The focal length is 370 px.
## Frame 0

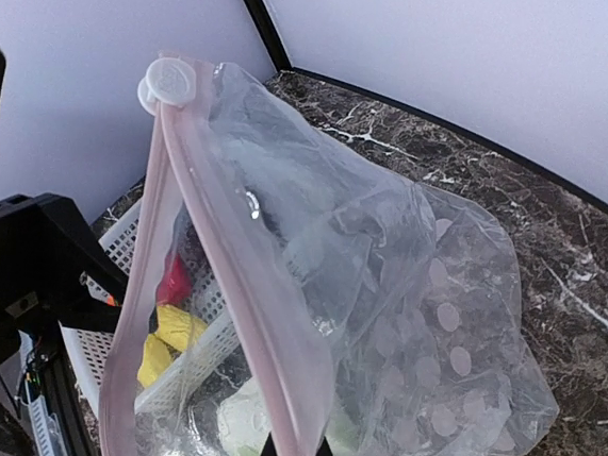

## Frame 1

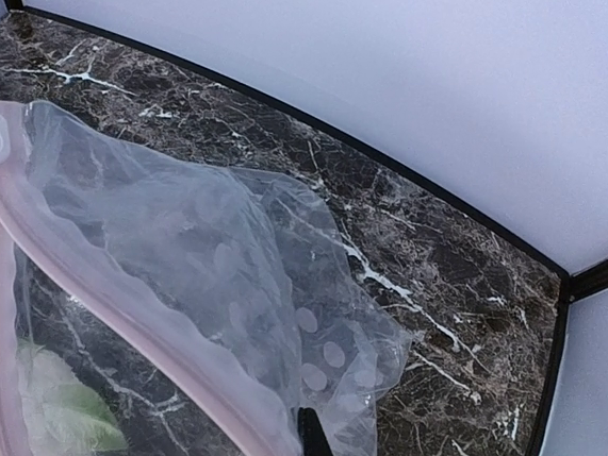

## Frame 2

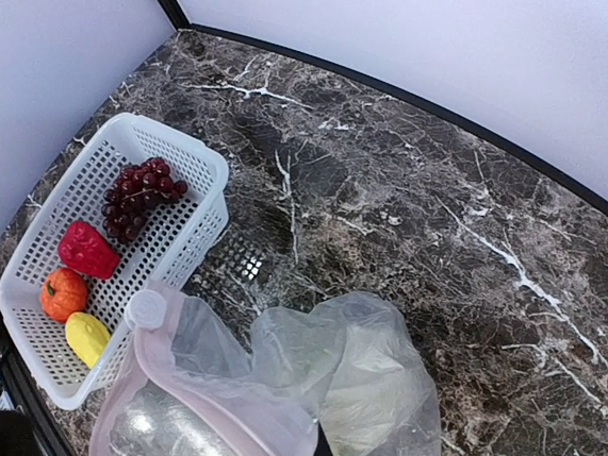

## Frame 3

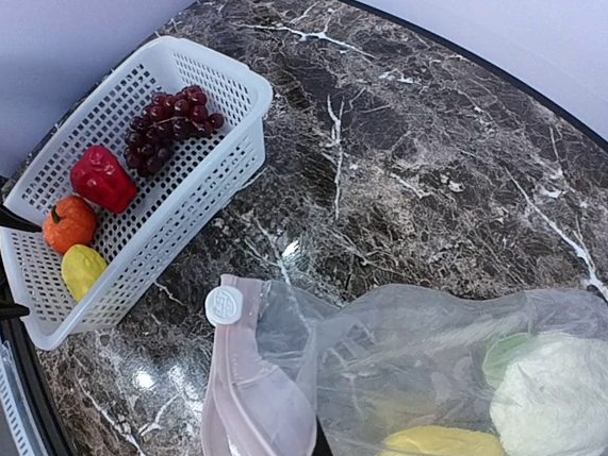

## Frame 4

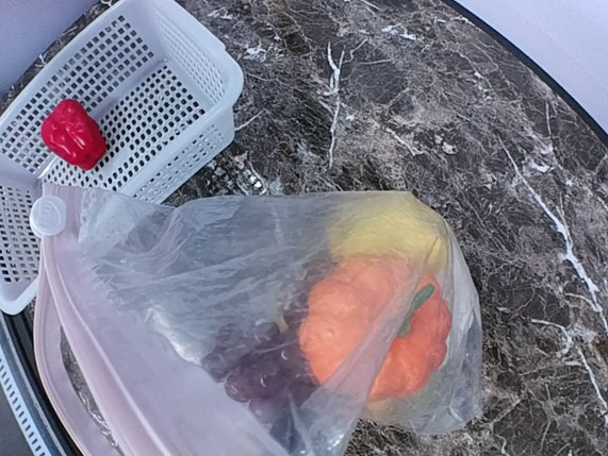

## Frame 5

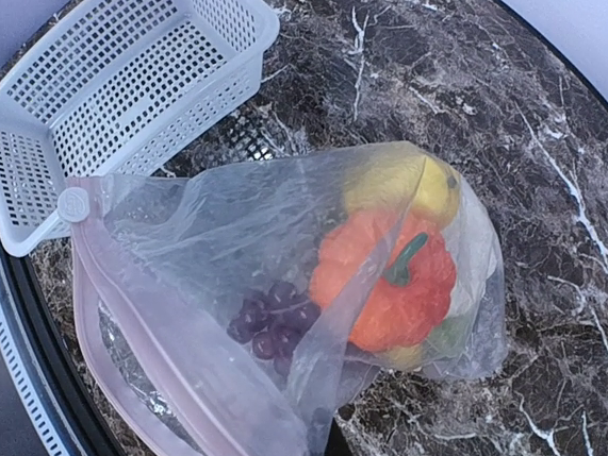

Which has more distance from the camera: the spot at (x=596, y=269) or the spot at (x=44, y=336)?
the spot at (x=44, y=336)
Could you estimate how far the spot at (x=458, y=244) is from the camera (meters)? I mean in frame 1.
about 0.424 m
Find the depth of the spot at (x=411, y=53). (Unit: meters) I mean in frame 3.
about 0.432 m
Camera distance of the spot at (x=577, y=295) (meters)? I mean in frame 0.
about 0.316 m
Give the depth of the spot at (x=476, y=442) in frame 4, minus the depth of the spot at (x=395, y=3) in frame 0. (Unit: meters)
-0.175 m
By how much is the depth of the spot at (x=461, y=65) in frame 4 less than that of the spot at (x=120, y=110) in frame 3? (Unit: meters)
0.063 m
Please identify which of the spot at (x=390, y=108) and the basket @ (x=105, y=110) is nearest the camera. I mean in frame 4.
the spot at (x=390, y=108)
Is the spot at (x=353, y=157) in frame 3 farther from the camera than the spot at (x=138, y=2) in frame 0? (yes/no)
no
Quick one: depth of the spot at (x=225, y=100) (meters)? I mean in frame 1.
about 0.449 m
